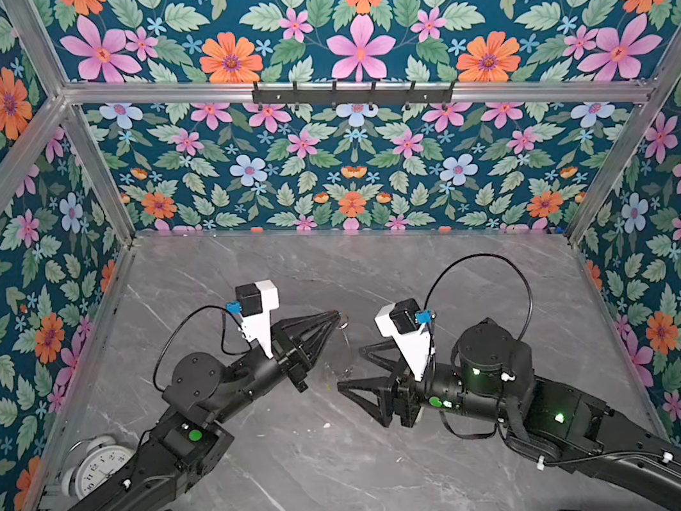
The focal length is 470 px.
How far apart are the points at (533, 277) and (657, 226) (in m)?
0.27
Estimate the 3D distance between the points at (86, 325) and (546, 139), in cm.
113.9
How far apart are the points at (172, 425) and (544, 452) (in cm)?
42.4
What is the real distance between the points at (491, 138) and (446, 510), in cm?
77.8
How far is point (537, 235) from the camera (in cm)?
125.2
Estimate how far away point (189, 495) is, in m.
0.83
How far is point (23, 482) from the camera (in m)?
0.88
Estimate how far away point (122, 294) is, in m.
1.13
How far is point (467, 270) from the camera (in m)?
1.16
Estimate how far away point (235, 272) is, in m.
1.16
